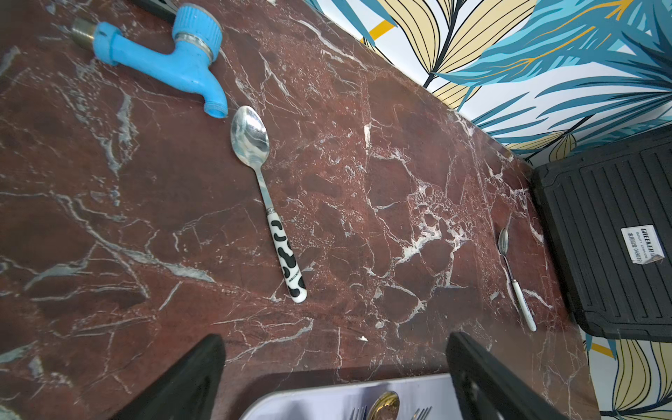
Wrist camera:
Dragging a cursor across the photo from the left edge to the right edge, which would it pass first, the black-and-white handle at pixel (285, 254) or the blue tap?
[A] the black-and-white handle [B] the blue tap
[B] the blue tap

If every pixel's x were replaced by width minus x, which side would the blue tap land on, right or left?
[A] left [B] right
[B] right

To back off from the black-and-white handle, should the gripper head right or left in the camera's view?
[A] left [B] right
[B] right

